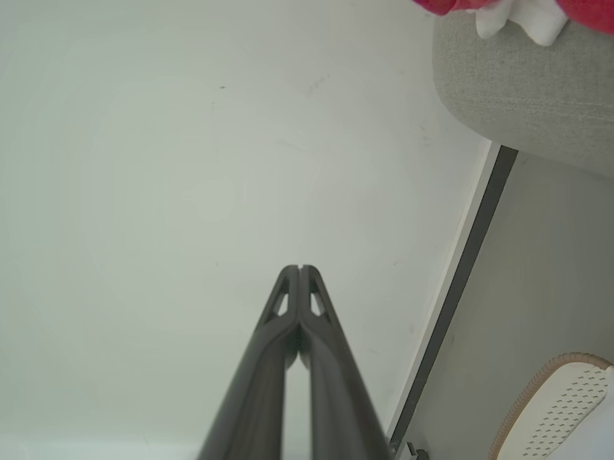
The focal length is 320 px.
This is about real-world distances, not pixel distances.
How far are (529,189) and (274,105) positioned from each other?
0.53 m

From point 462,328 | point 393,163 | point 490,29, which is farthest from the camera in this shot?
point 462,328

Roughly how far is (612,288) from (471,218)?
0.28 meters

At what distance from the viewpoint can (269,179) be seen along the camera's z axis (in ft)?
2.07

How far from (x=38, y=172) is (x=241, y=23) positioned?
47.7 centimetres

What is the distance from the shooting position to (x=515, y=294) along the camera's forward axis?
624 mm

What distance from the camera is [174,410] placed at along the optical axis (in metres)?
0.87

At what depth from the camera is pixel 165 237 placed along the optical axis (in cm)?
66.6

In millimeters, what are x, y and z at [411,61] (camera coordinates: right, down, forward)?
(184, -299, 571)

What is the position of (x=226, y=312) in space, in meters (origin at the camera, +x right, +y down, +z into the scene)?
(-0.198, 0.201, 0.747)

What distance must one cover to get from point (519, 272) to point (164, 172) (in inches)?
29.02

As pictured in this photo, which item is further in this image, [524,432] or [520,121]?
[524,432]

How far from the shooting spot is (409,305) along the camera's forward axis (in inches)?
30.37

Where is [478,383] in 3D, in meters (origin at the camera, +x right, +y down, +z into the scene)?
(0.399, 0.356, 0.693)

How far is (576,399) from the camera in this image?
0.37m

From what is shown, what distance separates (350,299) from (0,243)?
0.79 m

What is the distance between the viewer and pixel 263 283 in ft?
2.37

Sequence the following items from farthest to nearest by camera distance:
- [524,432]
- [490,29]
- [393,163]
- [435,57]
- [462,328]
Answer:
[462,328], [393,163], [524,432], [435,57], [490,29]

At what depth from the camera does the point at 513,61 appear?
0.740ft

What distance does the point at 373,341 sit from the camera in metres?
0.81

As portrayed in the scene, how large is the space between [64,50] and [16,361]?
78.6 centimetres

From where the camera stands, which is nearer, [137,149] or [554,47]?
[554,47]

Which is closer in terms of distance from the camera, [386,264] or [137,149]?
[137,149]
